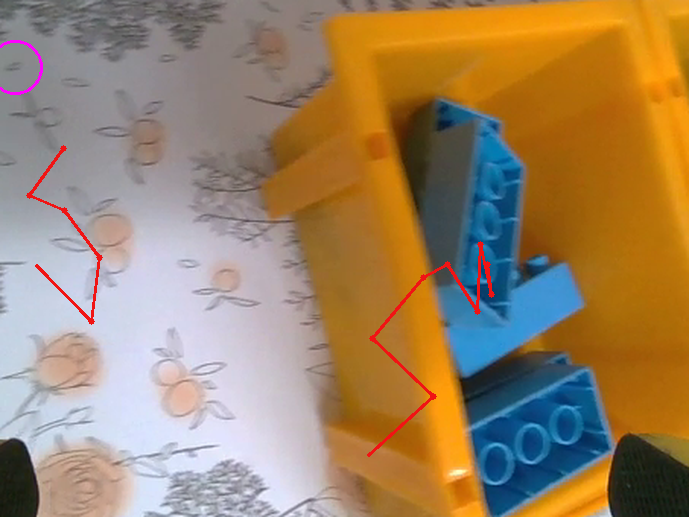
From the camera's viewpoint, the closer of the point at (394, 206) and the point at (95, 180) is the point at (394, 206).
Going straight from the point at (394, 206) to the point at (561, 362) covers 12.4 cm.
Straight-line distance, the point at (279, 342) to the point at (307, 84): 10.1 cm.
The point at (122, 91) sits 19.9 cm from the camera.
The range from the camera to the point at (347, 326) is 19.8 cm.
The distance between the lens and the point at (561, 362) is 23.5 cm.
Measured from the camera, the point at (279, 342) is 21.4 cm away.
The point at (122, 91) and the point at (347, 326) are 11.1 cm apart.
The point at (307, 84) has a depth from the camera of 23.1 cm.
